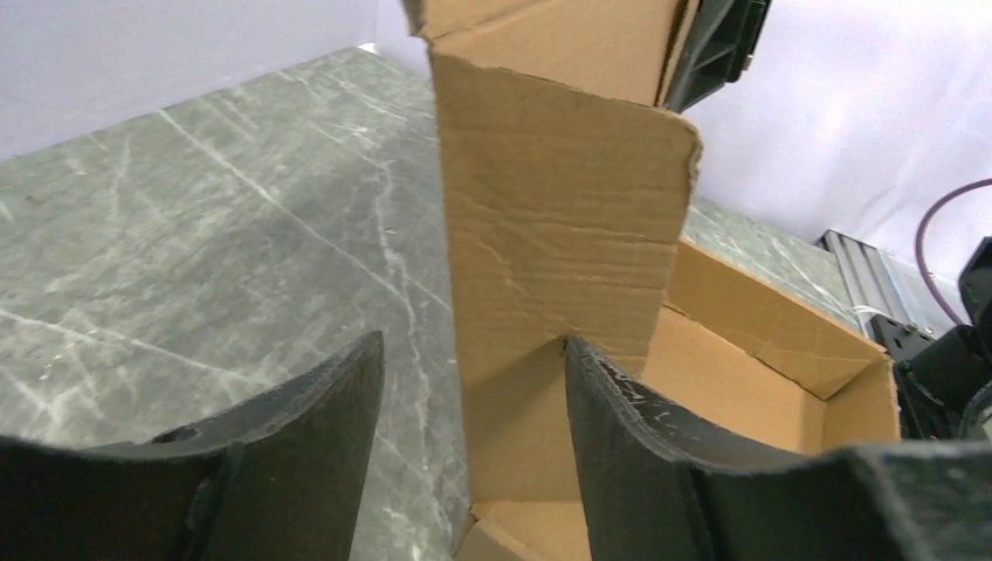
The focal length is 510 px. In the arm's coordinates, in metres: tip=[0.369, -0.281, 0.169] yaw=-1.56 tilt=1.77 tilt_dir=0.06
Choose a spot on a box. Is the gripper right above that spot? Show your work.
Box: at (570, 160)
Spot straight below the gripper: (474, 342)
Offset right in the picture: about 0.009 m
Offset up in the picture: about 0.002 m
Picture right, in the arm's axes = (cos(yaw), sin(yaw)) = (cos(-1.56), sin(-1.56)) = (0.011, -1.000)
Picture up, in the arm's axes = (-sin(yaw), cos(yaw)) = (1.000, 0.011)
Move = offset right * picture right + offset up * picture up = 0.009 * (0.011, -1.000) + 0.002 * (1.000, 0.011) = (0.002, -0.009) m
Target = tip + move = (0.369, -0.281) + (0.002, -0.009) = (0.371, -0.290) m
Distance to move = sqrt(0.002^2 + (-0.009)^2) = 0.009 m
Lined up (within 0.02 m)? 0.009 < 0.02, so yes
